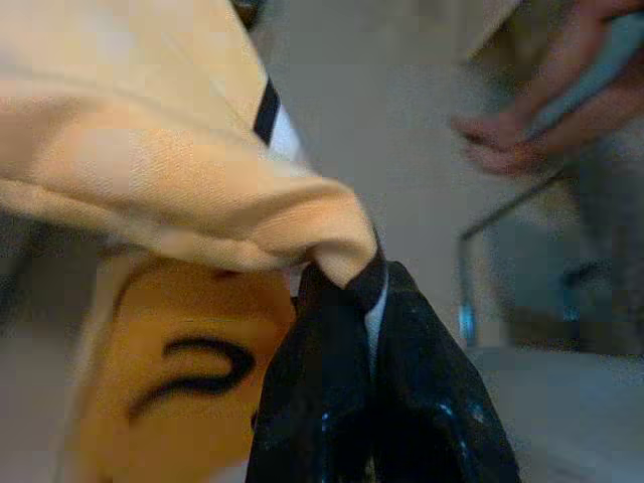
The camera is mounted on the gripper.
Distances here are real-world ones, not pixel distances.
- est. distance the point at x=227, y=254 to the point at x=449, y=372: 4cm
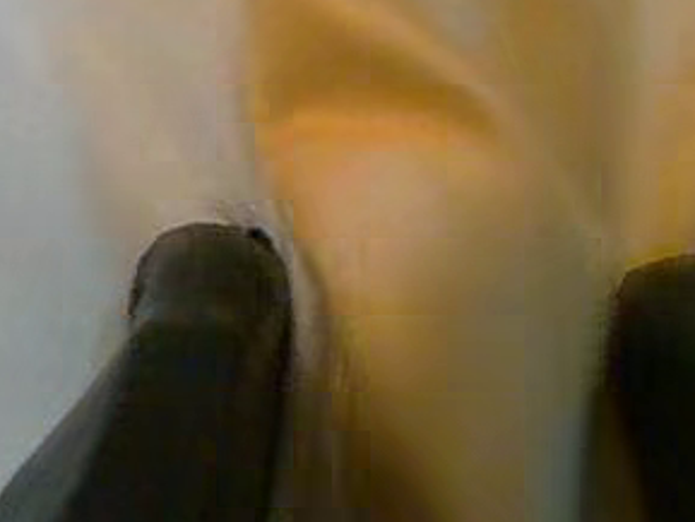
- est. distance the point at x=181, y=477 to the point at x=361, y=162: 3cm
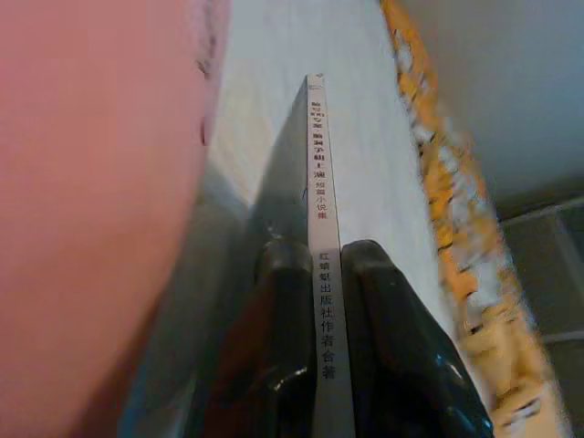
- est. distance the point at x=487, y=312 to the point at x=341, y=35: 54cm
